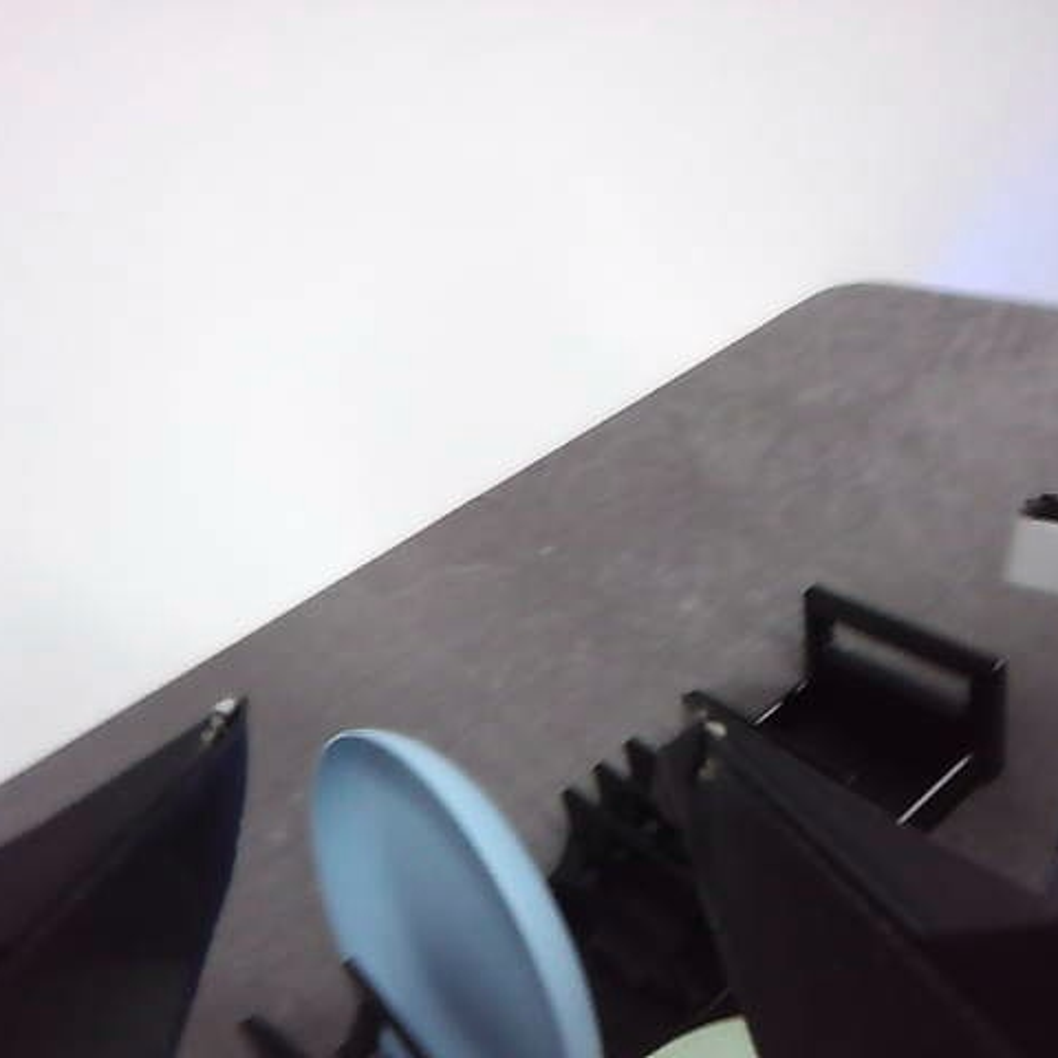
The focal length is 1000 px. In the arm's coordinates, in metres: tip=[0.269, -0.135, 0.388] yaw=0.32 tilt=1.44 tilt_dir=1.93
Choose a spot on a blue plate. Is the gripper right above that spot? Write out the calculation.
Blue plate: pixel (441, 913)
Spot straight below the gripper: below the picture
Gap right in the picture ≈ -0.082 m
Gap up in the picture ≈ 0.217 m
Picture right, in the arm's axes = (cos(yaw), sin(yaw)) = (cos(0.32), sin(0.32)) = (0.949, 0.315)
Picture up, in the arm's axes = (-sin(yaw), cos(yaw)) = (-0.315, 0.949)
Move = gap right × picture right + gap up × picture up = -0.082 × (0.949, 0.315) + 0.217 × (-0.315, 0.949) = (-0.146, 0.180) m
Target = tip + move = (0.269, -0.135) + (-0.146, 0.180) = (0.123, 0.045) m
Distance to move = √((-0.146)² + 0.180²) = 0.232 m
Lined up (within 0.02 m)? 0.232 ≥ 0.02, so no
